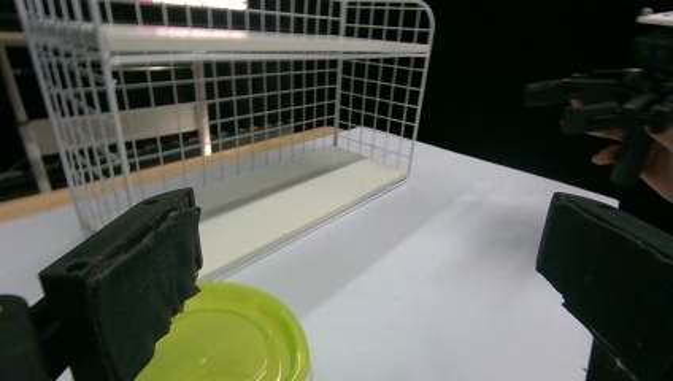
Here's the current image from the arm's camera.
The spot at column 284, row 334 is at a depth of 188 mm.
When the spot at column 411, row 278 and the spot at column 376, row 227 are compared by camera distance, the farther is the spot at column 376, row 227.
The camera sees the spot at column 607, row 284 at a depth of 69 mm.
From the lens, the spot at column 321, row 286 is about 313 mm away.
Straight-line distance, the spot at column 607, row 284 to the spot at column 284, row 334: 157 mm.
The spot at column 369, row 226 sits 413 mm from the camera.
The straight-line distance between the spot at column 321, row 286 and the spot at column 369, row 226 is 122 mm.
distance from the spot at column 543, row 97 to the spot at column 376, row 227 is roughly 235 mm
